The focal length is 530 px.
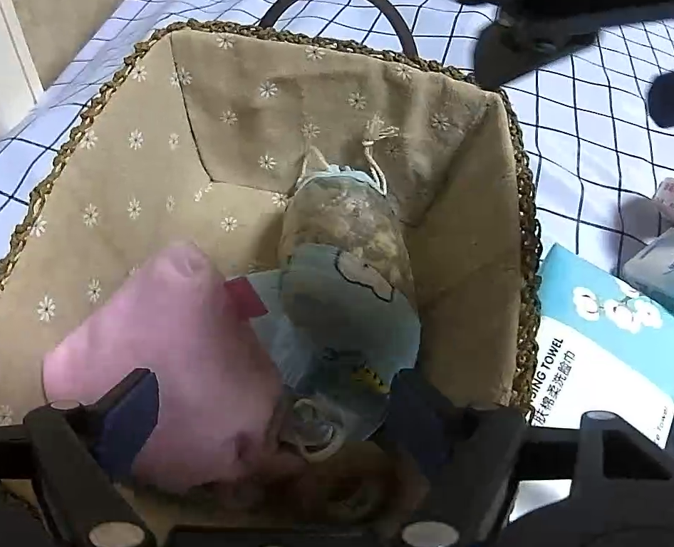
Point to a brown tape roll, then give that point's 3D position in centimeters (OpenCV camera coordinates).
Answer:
[335,483], at (0.1, 8.3, 20.1)

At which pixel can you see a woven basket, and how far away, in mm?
[100, 120], 200 mm

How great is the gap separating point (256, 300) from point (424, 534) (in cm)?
13.8

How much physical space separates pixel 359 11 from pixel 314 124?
0.695 ft

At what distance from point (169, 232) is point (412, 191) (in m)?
0.128

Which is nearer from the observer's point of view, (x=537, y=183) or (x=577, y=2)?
(x=577, y=2)

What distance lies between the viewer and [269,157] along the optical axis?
27.8 cm

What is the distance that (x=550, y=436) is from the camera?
3.60 inches

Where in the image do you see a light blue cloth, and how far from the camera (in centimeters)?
(364,355), 20.2 centimeters

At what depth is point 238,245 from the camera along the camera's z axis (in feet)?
0.901

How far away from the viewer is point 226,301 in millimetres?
183

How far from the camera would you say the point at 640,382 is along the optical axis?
8.56 inches

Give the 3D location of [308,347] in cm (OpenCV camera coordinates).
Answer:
(-1.0, 2.8, 19.9)

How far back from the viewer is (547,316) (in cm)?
23.6

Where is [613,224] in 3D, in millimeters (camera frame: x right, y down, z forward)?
(189, -31, 328)

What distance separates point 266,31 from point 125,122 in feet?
0.263

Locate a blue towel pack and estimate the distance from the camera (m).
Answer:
(606,340), 0.229 m

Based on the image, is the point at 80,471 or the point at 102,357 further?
the point at 102,357

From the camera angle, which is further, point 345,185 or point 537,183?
point 537,183

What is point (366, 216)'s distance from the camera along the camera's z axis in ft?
0.728

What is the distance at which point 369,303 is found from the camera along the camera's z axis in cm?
19.8
